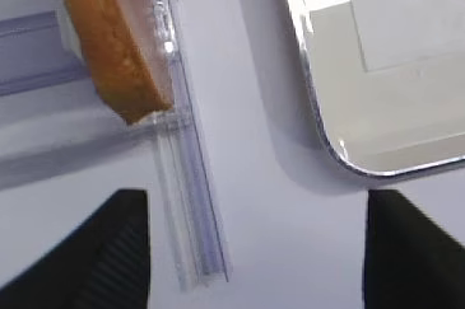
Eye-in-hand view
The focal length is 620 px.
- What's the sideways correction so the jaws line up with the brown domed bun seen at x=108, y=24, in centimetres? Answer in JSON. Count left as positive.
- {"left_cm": 4.9}
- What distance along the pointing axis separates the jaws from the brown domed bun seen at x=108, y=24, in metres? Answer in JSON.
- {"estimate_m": 0.098}
